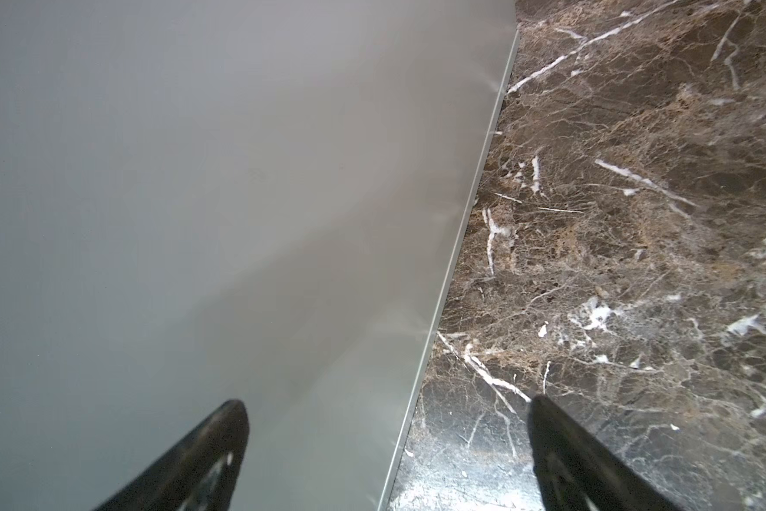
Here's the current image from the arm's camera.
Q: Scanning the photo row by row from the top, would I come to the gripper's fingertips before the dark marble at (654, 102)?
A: no
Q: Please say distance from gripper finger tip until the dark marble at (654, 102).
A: roughly 14.5 inches
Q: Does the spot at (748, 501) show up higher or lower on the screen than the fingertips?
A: lower
